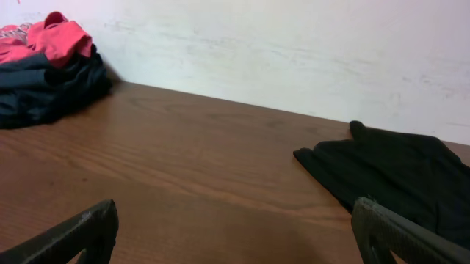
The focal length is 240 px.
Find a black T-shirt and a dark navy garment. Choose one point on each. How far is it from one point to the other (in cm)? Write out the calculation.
Black T-shirt: pixel (399, 169), depth ~ 42.4 cm
Dark navy garment: pixel (46, 92), depth ~ 41.0 cm
Gap in the image plane ~ 63.7 cm
Depth gap = 42.4 - 41.0 = 1.4 cm
Distance = sqrt(gap in the image plane**2 + depth gap**2) = sqrt(63.7**2 + 1.4**2) = 63.7 cm
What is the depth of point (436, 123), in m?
0.554
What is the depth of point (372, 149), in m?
0.476
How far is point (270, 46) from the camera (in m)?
0.544
